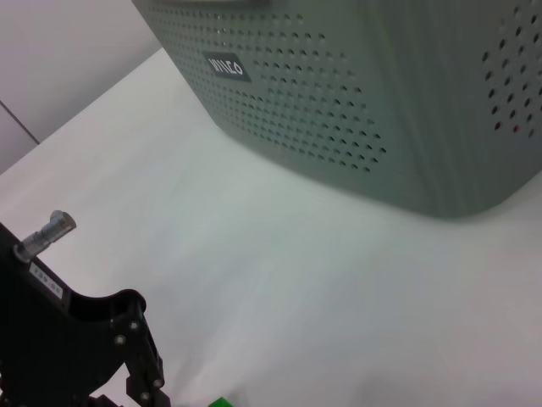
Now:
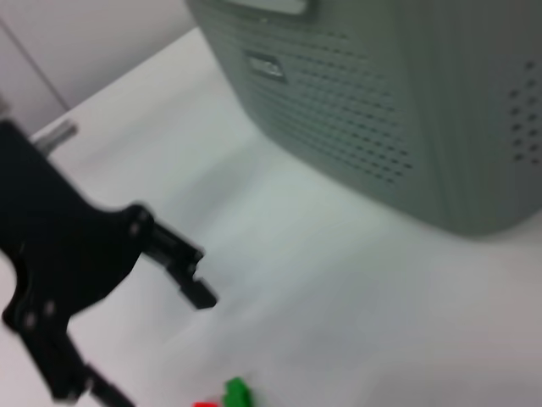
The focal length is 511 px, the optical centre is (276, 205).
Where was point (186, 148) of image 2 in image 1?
[157, 164]
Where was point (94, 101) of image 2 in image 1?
[61, 128]
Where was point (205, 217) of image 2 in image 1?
[180, 231]
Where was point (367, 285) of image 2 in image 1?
[353, 282]
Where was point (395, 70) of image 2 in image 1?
[356, 46]
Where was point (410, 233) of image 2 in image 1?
[392, 224]
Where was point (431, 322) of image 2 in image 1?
[423, 313]
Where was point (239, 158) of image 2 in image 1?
[211, 168]
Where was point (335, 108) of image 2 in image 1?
[301, 99]
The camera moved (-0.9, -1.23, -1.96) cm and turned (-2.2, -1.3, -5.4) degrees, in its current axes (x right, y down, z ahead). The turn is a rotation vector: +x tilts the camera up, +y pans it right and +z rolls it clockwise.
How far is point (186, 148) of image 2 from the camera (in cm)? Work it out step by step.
Match in image 1: (157, 164)
Lens distortion: small
With the camera's turn undone = (157, 164) rotated by (2.2, 1.3, 5.4) degrees = (174, 134)
Shift in y = 134 - 148 = -14 px
Pixels from centre = 134 - 205 = -71 px
Depth = (focal length * move down - pixels from centre * move ahead) / shift = (511 * (-1.23) - (-71) * (-1.96)) / (-14) = (-628.53 - 139.16) / (-14) = -767.69 / (-14) = 54.8 cm
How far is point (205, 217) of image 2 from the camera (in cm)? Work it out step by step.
Match in image 1: (180, 231)
Lens distortion: small
With the camera's turn undone = (180, 231) rotated by (2.2, 1.3, 5.4) degrees = (191, 203)
Shift in x = 191 - 205 = -14 px
Pixels from centre = 191 - 276 = -85 px
Depth = (focal length * move right - pixels from centre * move ahead) / shift = (511 * (-0.9) - (-85) * (-1.96)) / (-14) = (-459.9 - 166.6) / (-14) = -626.5 / (-14) = 44.8 cm
